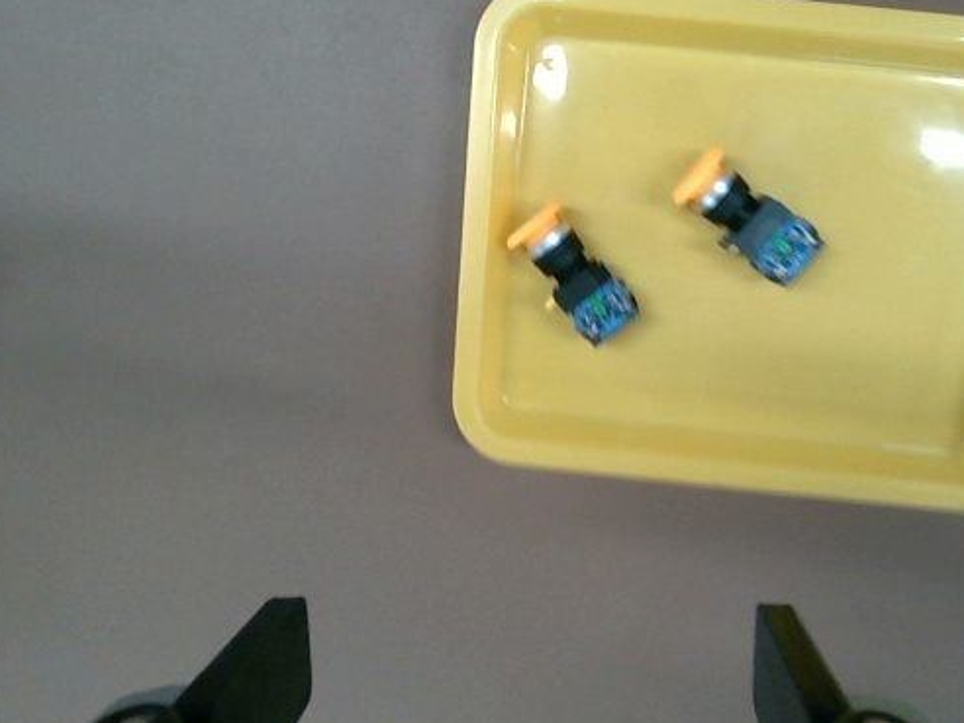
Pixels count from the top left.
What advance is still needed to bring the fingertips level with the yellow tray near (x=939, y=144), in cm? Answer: 27.5
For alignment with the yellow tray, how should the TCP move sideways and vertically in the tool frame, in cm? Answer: right by 21.0, then up by 14.1
